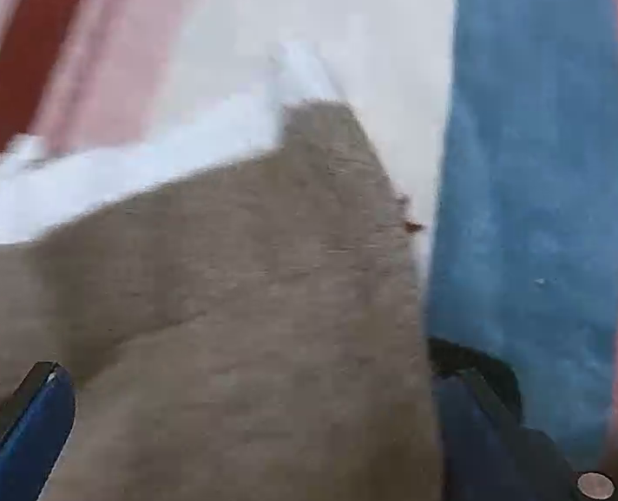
depth of the point at (234, 58)
Measure in centimetres.
Answer: Approx. 22.7 centimetres.
Compute the depth of the point at (263, 100) in camera coordinates. Measure in centimetres.
Answer: Approx. 20.4 centimetres.
How far does the camera sit from the point at (216, 100) (centimetres)?
Answer: Approx. 22.2 centimetres.
From the point at (234, 58), how far is the point at (511, 103) (centimetres)?
Answer: Approx. 12.1 centimetres.
Tell me how far into the scene the point at (585, 11) sits, measured from the camera. Measure in centimetres.
Answer: Approx. 19.3 centimetres.
The point at (217, 257): less than 30 centimetres from camera? Return a boolean.
Answer: True
what depth is the point at (511, 103) at
Measure in centimetres.
Answer: Approx. 19.1 centimetres.
Based on this photo, what's the distance between the point at (217, 257) and the point at (585, 11) (centimetres)?
Answer: Approx. 18.6 centimetres.
